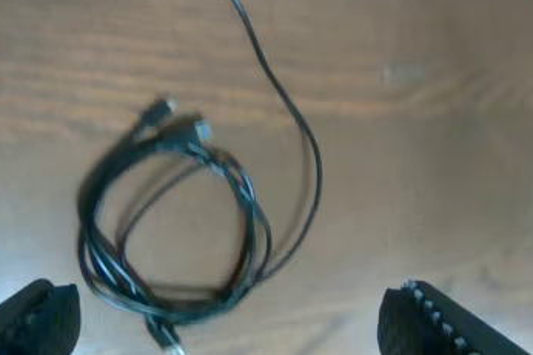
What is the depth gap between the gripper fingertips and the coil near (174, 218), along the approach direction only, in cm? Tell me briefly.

24.3 centimetres or so.

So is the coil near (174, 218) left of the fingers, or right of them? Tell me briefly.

From what I can see, left.

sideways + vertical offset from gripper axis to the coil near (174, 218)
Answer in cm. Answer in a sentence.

It's 4.3 centimetres to the left and 15.3 centimetres down in the gripper's frame.

